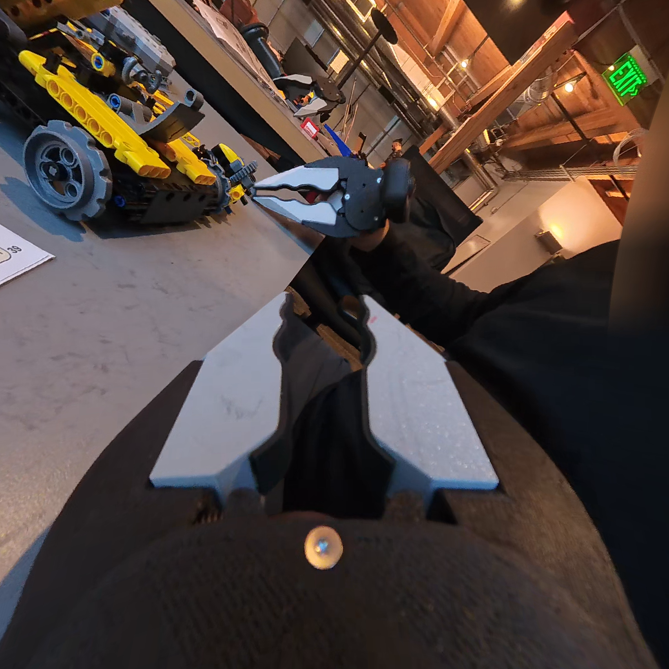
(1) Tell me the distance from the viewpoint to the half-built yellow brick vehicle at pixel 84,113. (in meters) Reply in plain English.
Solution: Seen from the camera, the half-built yellow brick vehicle at pixel 84,113 lies at a depth of 0.148m.
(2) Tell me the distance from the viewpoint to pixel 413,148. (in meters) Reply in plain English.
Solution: Seen from the camera, pixel 413,148 lies at a depth of 1.288m.
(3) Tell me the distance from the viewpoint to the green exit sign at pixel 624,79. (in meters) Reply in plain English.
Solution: Seen from the camera, the green exit sign at pixel 624,79 lies at a depth of 2.948m.
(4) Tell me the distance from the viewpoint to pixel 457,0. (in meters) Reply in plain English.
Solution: Seen from the camera, pixel 457,0 lies at a depth of 4.060m.
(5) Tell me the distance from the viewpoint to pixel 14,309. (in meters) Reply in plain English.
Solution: Seen from the camera, pixel 14,309 lies at a depth of 0.104m.
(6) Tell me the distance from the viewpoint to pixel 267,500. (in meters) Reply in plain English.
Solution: Seen from the camera, pixel 267,500 lies at a depth of 0.197m.
